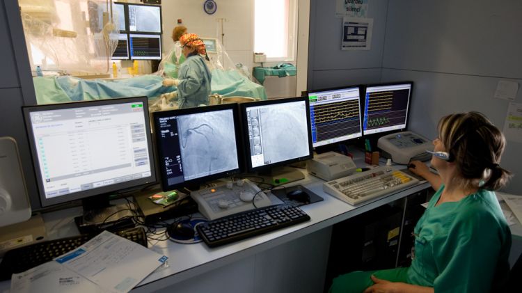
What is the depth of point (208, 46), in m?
4.39
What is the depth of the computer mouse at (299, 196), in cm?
164.2
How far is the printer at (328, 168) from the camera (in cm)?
192.1
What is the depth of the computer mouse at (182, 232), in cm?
132.4
